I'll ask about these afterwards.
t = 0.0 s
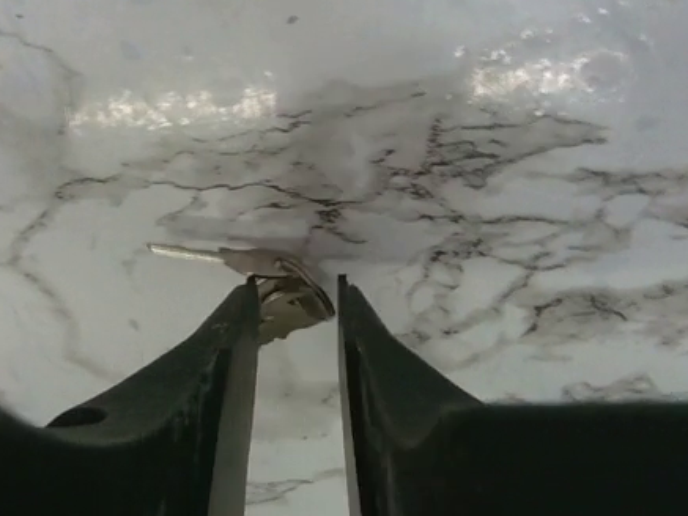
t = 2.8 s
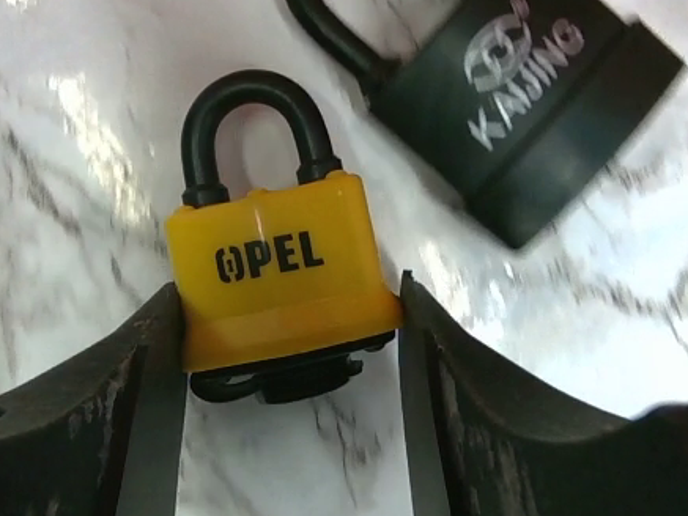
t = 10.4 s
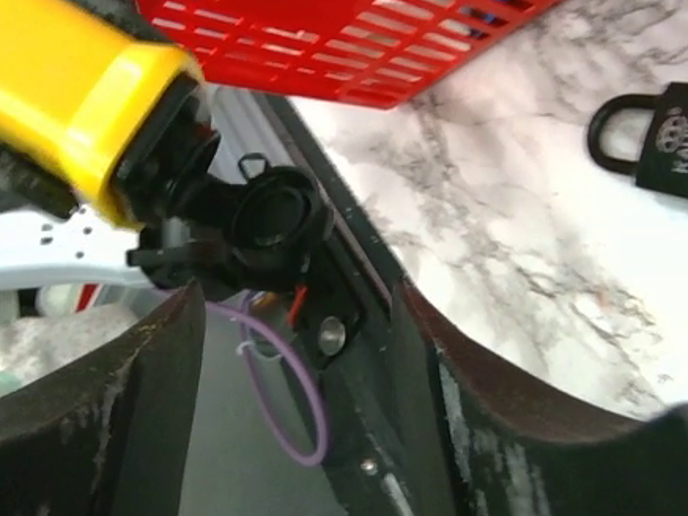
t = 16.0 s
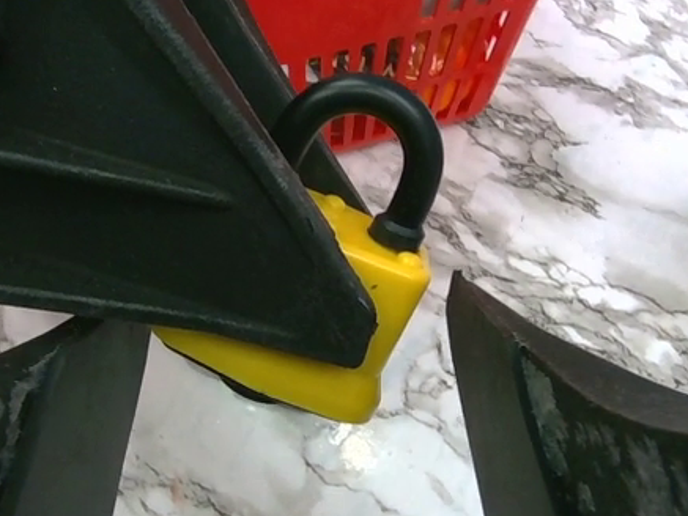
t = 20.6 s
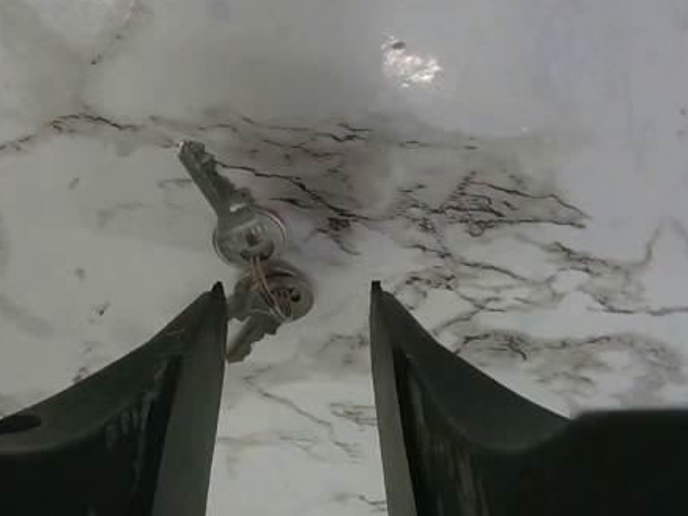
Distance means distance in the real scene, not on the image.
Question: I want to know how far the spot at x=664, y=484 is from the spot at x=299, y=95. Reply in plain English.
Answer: About 118 mm, straight-line.

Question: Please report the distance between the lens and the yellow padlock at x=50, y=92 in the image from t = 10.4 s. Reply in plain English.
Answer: Roughly 90 mm.

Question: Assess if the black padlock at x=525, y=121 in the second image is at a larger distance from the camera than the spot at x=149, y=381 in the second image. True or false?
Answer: True.

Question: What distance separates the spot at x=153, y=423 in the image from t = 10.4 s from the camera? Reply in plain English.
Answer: Roughly 105 mm from the viewpoint.

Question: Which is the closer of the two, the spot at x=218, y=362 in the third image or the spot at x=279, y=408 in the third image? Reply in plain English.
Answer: The spot at x=279, y=408 in the third image is nearer.

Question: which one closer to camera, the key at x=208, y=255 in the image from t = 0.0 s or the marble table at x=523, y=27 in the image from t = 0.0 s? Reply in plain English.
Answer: The marble table sits closer.

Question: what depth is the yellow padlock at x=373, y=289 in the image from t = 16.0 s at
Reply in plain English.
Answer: Approximately 113 mm.

